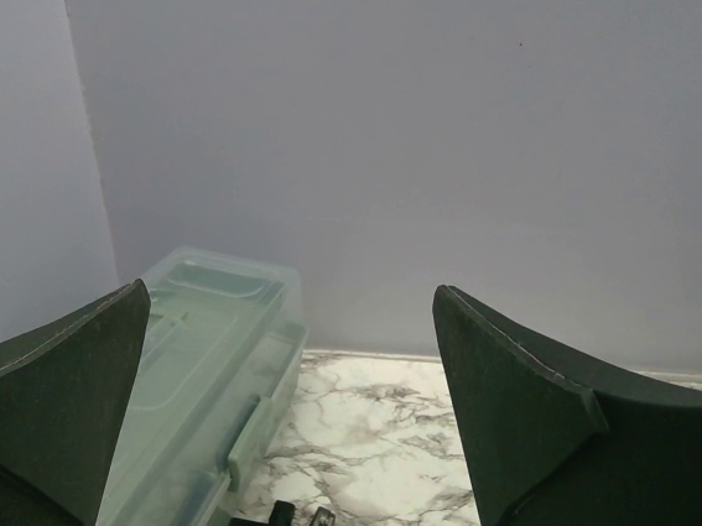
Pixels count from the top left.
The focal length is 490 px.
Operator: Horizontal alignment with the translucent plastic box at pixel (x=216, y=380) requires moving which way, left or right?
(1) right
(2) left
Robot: 2
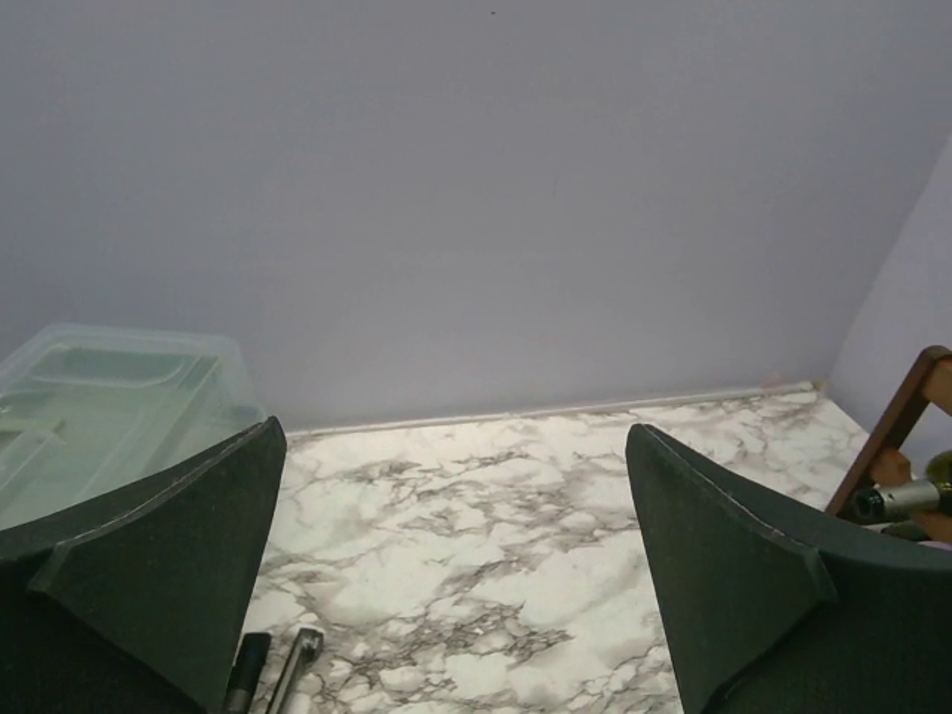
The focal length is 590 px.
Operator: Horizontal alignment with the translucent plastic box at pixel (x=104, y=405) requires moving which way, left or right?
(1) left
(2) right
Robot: 1
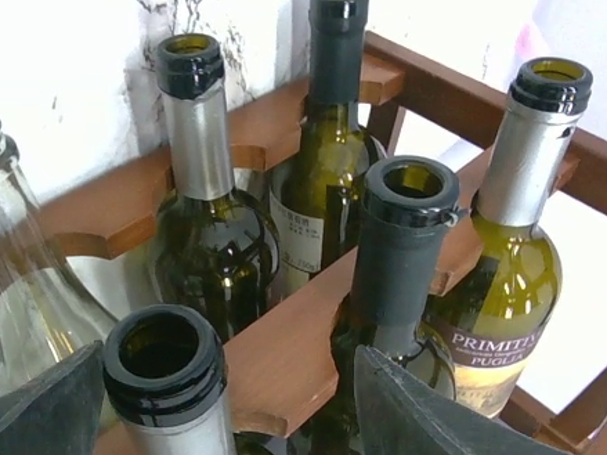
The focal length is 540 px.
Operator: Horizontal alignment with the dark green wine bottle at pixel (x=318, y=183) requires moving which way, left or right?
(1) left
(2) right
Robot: 2
